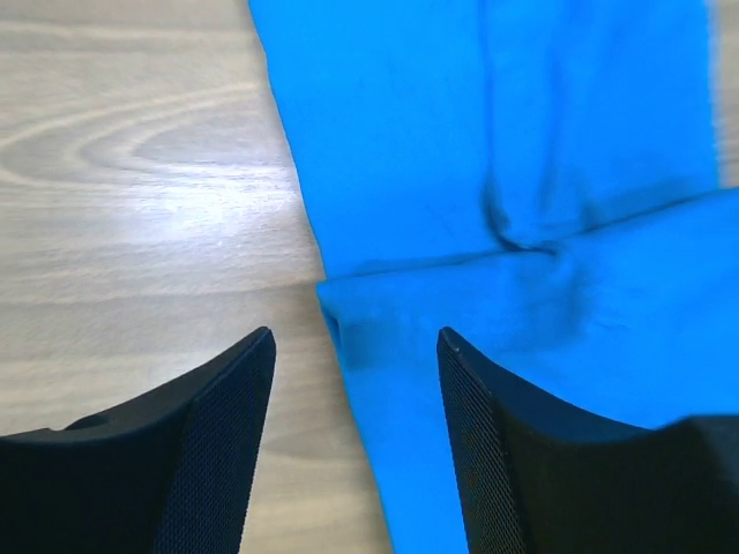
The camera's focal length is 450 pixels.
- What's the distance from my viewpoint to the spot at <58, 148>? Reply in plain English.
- Depth: 20 cm.
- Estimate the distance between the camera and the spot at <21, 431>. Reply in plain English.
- About 22 cm from the camera.
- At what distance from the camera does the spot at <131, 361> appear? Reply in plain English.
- Somewhere near 21 cm.
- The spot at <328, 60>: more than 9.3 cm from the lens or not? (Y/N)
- Y
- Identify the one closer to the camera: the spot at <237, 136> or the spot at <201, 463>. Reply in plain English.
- The spot at <201, 463> is closer.
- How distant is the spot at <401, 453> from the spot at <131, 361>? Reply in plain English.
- About 14 cm apart.
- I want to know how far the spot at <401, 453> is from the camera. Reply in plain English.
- I'd say 22 cm.
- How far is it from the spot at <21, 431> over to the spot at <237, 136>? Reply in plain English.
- Just about 18 cm.
